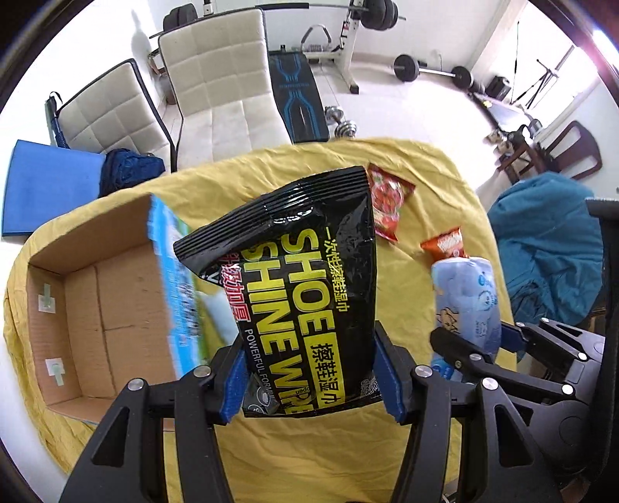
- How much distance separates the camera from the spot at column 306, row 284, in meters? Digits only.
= 0.099
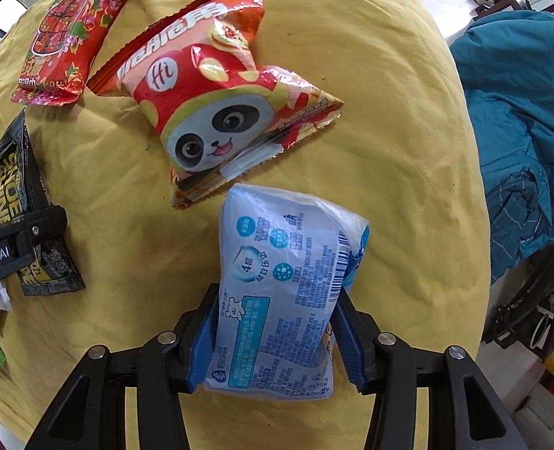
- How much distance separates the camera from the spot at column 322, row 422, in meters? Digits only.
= 0.138
